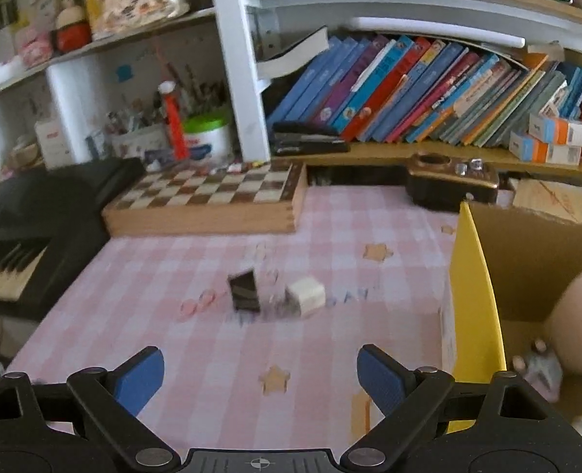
(1) Of pixel (130,87) and pixel (390,57), which sits deeper in the scene?
Solution: pixel (130,87)
(2) Could you estimate how far pixel (150,53) is from the camera in m?
Solution: 0.759
(3) Can you measure pixel (120,92) to pixel (227,47) in m?
Solution: 0.486
(4) Does the camera see pixel (354,203) from a shorter distance than pixel (120,92)?
Solution: Yes
(5) How far off is pixel (130,87) from pixel (150,53) in m?
Solution: 0.103
(6) which one closer to camera, pixel (122,411) or pixel (227,47)?
Solution: pixel (122,411)
(7) I want to know how far pixel (390,57) is from pixel (354,203). (in m)
Solution: 0.263
